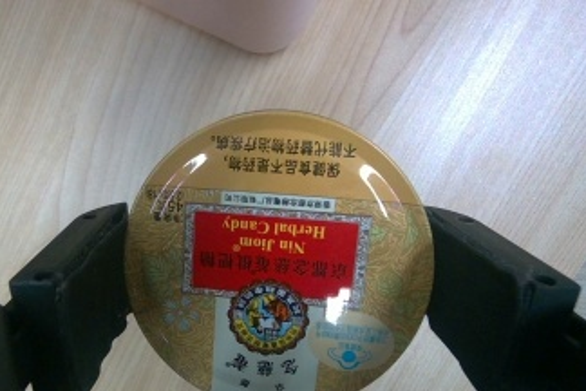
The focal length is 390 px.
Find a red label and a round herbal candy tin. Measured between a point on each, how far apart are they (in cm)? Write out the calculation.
Red label: at (252, 248), depth ≈ 8.4 cm
Round herbal candy tin: at (279, 247), depth ≈ 8.4 cm
Offset across the image ≈ 0.6 cm
Depth offset = 8.4 − 8.4 = 0.0 cm
Total distance = √(offset across the image² + depth offset²) = √(0.6² + 0.0²) = 0.6 cm
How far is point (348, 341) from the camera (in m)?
0.09
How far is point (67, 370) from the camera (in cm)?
6.8
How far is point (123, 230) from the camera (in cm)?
8.9
